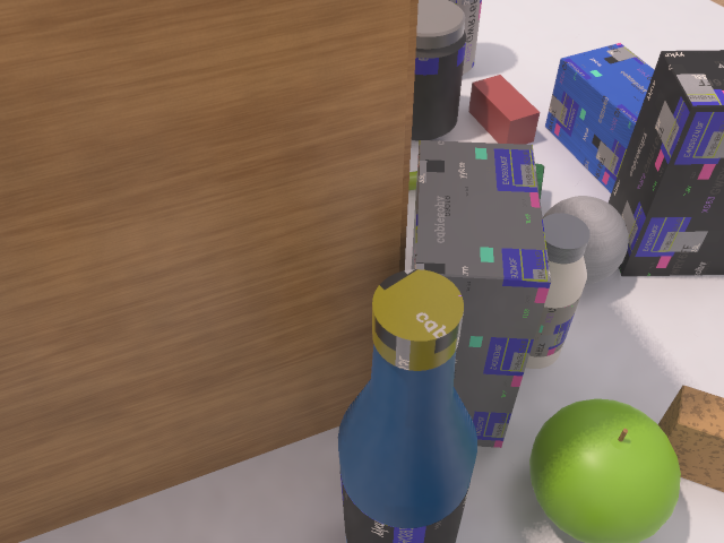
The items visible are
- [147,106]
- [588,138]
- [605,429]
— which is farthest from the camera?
[588,138]

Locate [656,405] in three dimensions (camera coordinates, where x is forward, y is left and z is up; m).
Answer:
(0.459, -0.198, -0.090)

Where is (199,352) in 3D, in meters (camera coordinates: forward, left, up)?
(0.343, 0.081, -0.040)

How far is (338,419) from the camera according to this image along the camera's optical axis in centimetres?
44.5

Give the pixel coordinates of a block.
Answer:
(503,111)

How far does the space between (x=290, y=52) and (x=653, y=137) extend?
0.32 metres

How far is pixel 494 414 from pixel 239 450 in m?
0.16

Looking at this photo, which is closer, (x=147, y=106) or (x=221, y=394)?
(x=147, y=106)

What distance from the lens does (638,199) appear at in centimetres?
49.7

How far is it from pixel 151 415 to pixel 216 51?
8.30 inches

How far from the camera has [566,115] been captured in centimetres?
62.2

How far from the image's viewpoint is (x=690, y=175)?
1.495 feet

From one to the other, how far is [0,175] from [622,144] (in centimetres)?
47.4

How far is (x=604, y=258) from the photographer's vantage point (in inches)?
19.10

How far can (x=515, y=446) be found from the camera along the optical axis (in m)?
0.44

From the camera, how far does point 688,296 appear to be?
520 mm

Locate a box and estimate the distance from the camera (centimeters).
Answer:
(717, 156), 44.4 centimeters

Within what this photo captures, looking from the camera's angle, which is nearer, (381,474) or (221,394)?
(381,474)

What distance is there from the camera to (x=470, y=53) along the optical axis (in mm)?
698

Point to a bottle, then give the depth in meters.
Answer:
[408,420], 0.251 meters
